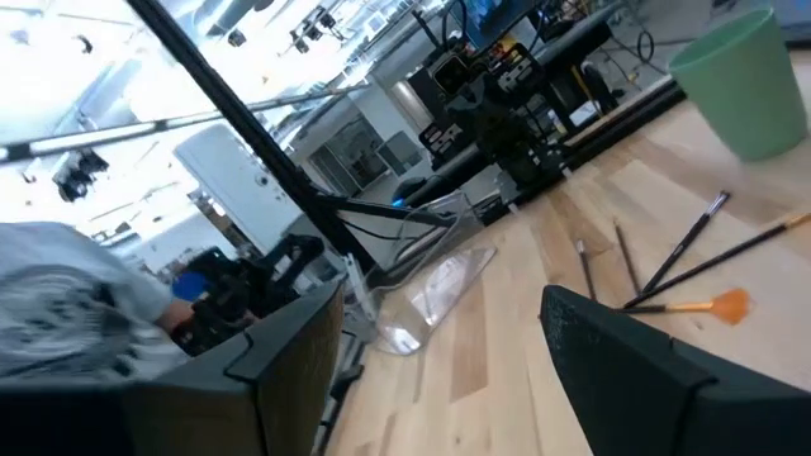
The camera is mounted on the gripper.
The alignment correction needed for the thin brush seen at (727, 305) in the end effector's frame is 22.3 centimetres right and 10.1 centimetres down.
To reach the green cup seen at (730, 70), the hand has to go right.
Only counting the approach direction, the thin brush seen at (727, 305) is forward of the fingertip plane by 16.3 centimetres.
In the pointing direction, the distance still to close between the jaws and the green cup seen at (730, 70) is 29.8 centimetres.
